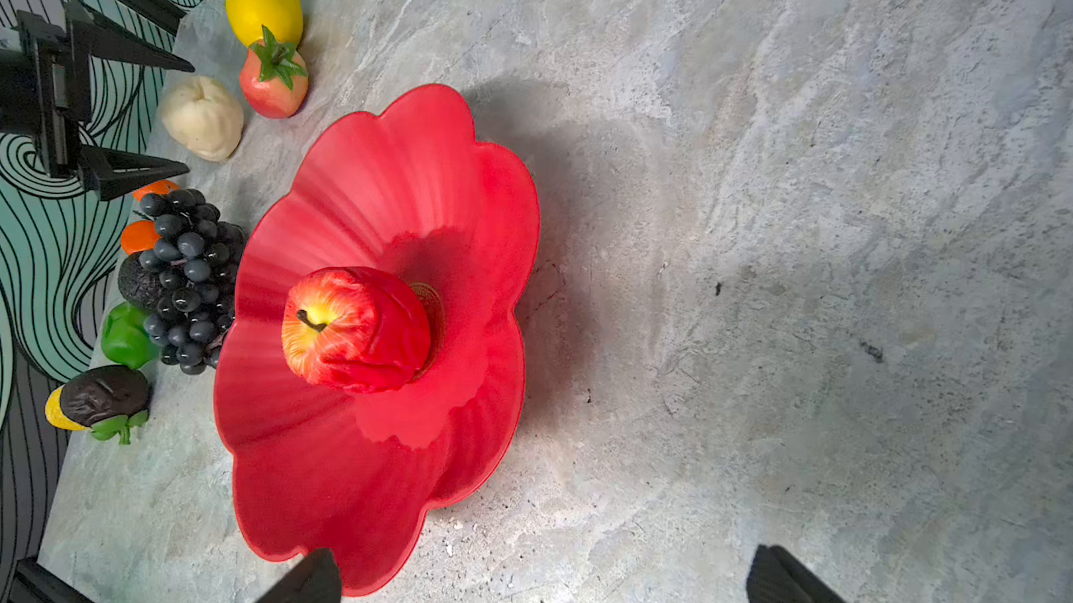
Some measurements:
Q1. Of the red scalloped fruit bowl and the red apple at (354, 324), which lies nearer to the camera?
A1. the red apple

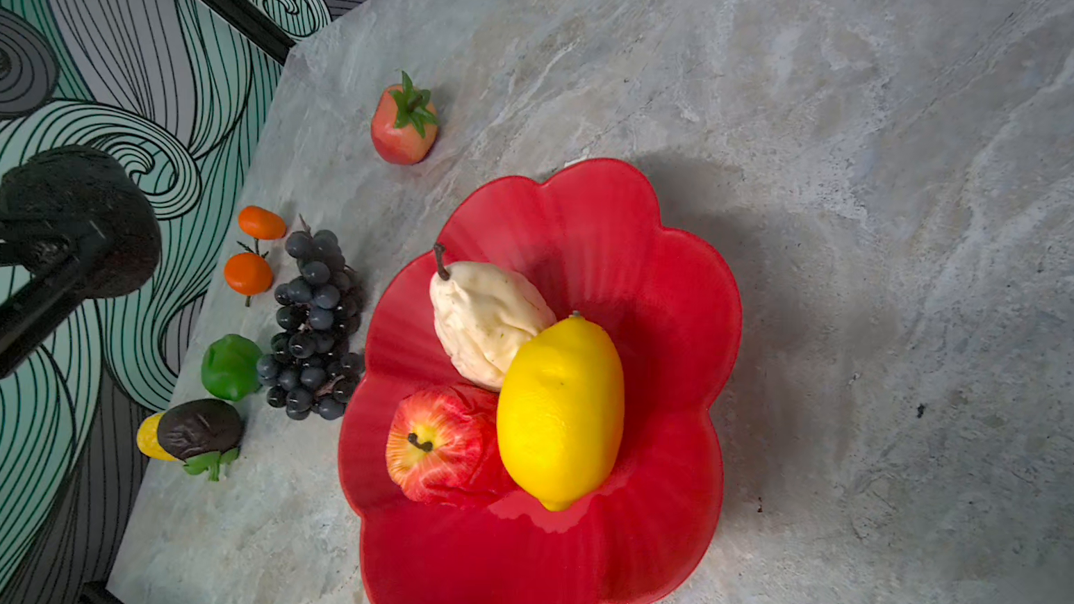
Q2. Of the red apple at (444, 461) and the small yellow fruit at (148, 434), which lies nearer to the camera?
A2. the red apple

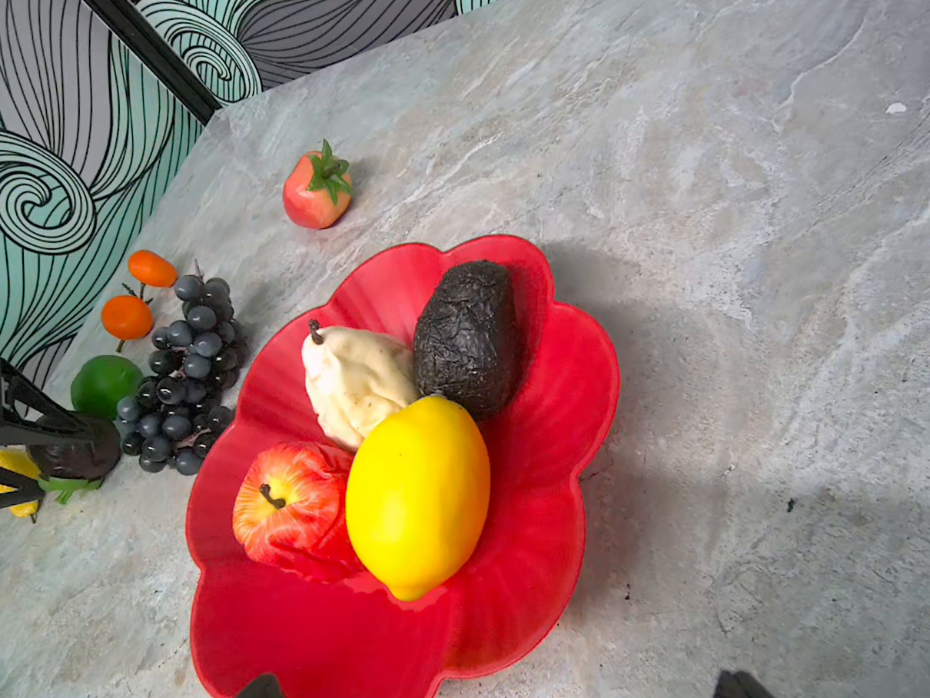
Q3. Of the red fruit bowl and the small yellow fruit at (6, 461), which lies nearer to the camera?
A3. the red fruit bowl

